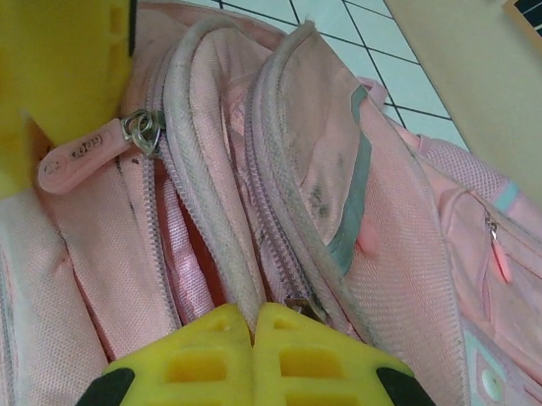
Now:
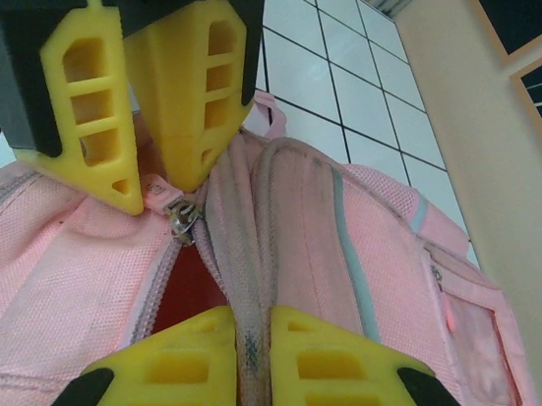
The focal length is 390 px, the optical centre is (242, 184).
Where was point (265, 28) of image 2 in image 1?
[226, 4]
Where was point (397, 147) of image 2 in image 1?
[391, 103]
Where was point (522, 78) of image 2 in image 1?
[516, 4]
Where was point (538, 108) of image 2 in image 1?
[539, 31]
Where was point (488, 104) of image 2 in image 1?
[484, 40]
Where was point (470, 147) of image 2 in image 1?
[473, 90]
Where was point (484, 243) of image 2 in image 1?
hidden
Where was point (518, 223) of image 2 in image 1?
[540, 158]
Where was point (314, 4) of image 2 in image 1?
out of view
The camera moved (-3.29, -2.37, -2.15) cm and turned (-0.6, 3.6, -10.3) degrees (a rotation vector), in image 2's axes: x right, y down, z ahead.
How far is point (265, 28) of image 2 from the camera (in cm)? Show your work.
Match in image 1: (226, 4)
Lens distortion: small
Without the rotation = (226, 4) rotated by (0.6, -3.6, 10.3) degrees = (234, -3)
Disparity in x = 234 - 265 = -31 px
Pixels from centre = 234 - 242 = -8 px
Depth = (focal length * move right - pixels from centre * move ahead) / disparity = (390 * (-3.29) - (-8) * (-2.15)) / (-31) = (-1283.1 - 17.2) / (-31) = -1300.3 / (-31) = 41.9 cm
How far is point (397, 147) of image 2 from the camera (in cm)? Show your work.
Match in image 1: (391, 103)
Lens distortion: small
Without the rotation = (391, 103) rotated by (0.6, -3.6, 10.3) degrees = (376, 126)
Disparity in x = 376 - 397 = -21 px
Pixels from centre = 376 - 242 = 134 px
Depth = (focal length * move right - pixels from centre * move ahead) / disparity = (390 * (-3.29) - 134 * (-2.15)) / (-21) = (-1283.1 - (-288.1)) / (-21) = -995 / (-21) = 47.4 cm
